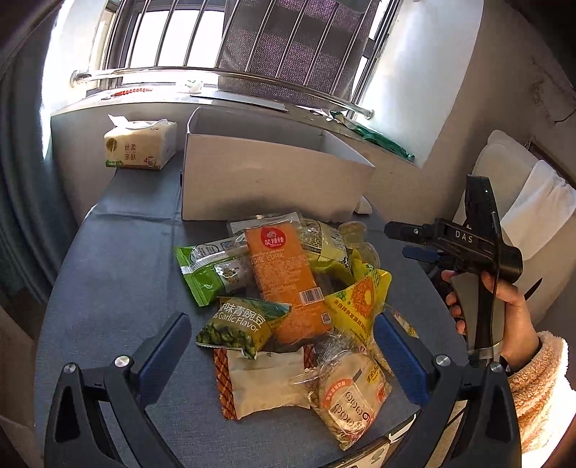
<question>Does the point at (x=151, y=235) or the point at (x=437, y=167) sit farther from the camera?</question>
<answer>the point at (x=437, y=167)</answer>
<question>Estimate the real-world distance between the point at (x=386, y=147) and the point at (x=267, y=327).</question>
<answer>72.1 cm</answer>
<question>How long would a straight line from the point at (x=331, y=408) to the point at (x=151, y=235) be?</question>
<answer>26.3 cm</answer>
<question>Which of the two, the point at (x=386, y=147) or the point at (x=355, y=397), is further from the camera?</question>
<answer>the point at (x=386, y=147)</answer>
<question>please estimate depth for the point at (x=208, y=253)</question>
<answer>22.8 cm</answer>
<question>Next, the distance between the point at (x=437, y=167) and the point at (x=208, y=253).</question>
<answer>85.7 cm</answer>
